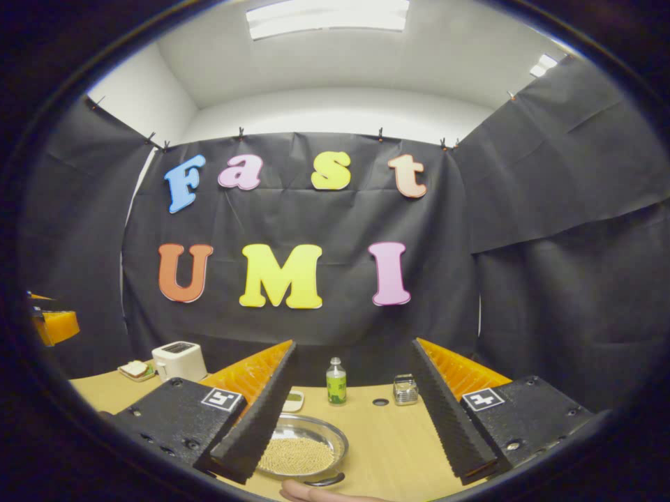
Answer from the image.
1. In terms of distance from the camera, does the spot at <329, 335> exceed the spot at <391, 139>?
No
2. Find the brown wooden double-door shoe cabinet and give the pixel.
I can't see the brown wooden double-door shoe cabinet here.
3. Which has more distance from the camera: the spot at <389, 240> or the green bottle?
The spot at <389, 240> is farther.
